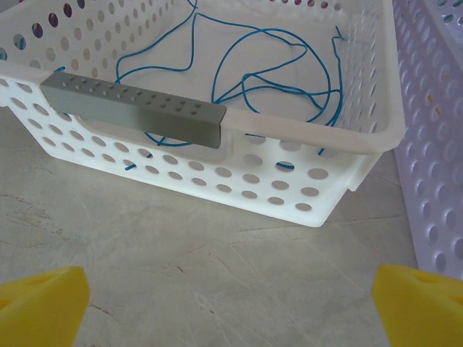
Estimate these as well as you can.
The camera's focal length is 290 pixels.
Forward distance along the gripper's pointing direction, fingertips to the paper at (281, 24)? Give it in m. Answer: I can't tell, because I don't see any paper.
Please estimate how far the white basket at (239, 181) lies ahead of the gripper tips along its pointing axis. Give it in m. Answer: 0.06 meters.
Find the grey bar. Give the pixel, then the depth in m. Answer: (130, 112), 0.11 meters
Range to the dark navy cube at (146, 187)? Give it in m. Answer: I can't see the dark navy cube here.
